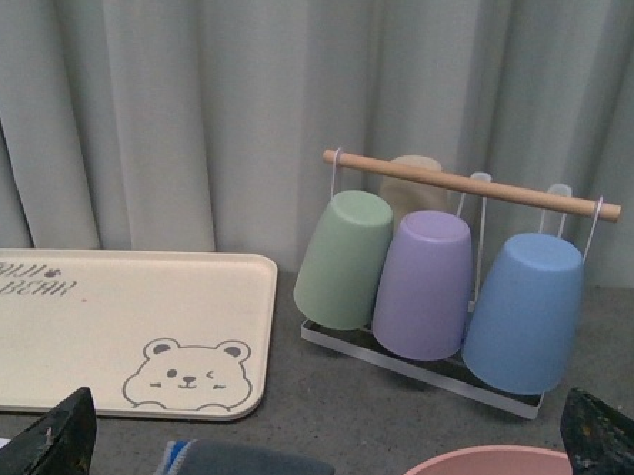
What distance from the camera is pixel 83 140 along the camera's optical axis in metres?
0.642

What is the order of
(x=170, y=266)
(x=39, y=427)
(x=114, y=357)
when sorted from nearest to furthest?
(x=39, y=427)
(x=114, y=357)
(x=170, y=266)

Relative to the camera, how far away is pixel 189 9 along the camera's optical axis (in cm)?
56.1

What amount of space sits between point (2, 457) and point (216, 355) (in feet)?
1.577

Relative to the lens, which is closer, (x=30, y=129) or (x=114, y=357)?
(x=114, y=357)

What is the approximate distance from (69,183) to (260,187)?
0.222m

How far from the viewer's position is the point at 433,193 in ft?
1.750

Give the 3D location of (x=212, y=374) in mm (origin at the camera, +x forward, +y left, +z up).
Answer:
(518, 98, -128)

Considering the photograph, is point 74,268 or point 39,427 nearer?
point 39,427

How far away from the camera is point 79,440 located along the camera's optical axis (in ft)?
0.284

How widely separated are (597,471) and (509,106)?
0.613m

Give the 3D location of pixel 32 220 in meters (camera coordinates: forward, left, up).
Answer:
(0.661, 0.343, 0.021)

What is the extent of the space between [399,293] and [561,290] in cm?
11.6

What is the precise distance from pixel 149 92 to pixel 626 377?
54.2 cm

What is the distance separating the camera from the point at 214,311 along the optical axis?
60.9 cm

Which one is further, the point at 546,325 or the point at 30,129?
the point at 30,129

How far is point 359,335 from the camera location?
0.545 meters

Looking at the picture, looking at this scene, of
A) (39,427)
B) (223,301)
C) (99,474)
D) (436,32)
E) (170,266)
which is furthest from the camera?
(170,266)

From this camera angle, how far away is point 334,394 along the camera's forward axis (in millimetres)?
506

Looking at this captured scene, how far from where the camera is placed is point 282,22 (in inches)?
22.19

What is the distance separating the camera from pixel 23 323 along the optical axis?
22.70 inches

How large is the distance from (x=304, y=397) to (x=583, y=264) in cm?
24.9

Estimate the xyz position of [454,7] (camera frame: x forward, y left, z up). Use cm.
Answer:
(56.3, -12.9, 21.7)
